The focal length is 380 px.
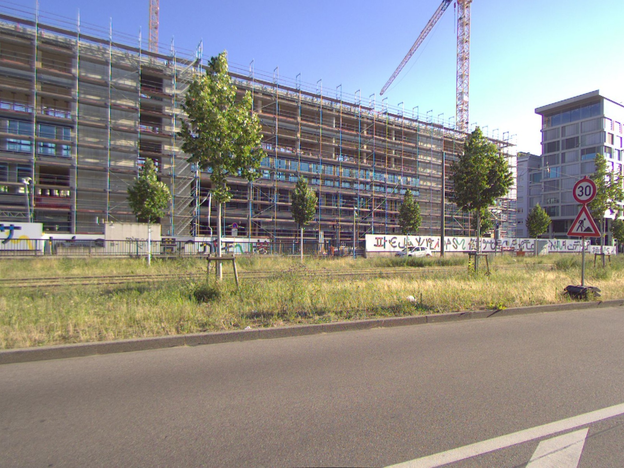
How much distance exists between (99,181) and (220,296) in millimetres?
37181

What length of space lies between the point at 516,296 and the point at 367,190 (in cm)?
4853

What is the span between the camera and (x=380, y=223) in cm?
5633

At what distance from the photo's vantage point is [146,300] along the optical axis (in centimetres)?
790

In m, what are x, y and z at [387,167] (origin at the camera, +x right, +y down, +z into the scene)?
(11.20, -9.46, 56.22)

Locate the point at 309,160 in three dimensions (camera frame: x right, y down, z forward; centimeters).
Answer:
(-29, -933, 5119)

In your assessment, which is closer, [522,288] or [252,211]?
[522,288]

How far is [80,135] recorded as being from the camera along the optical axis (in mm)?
39114

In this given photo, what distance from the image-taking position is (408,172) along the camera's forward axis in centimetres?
5990

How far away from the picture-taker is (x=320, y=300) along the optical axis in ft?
26.5

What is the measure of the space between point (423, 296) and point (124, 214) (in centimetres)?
3907

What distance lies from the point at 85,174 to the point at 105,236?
8.52m

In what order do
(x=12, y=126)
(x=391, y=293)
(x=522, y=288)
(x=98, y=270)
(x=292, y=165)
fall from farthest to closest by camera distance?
(x=292, y=165), (x=12, y=126), (x=98, y=270), (x=522, y=288), (x=391, y=293)

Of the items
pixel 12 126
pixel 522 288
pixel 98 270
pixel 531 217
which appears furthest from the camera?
pixel 531 217

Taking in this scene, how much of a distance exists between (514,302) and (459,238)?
50.8 metres

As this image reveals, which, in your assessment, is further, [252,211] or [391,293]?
[252,211]

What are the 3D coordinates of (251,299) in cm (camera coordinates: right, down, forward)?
(-130, 137, 845)

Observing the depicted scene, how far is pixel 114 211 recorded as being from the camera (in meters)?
40.3

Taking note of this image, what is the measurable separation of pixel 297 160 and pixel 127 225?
2262 cm

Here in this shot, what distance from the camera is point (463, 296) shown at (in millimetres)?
8313

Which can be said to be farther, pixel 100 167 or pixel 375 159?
pixel 375 159

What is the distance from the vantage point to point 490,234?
58551 mm

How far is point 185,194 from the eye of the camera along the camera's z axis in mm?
41891
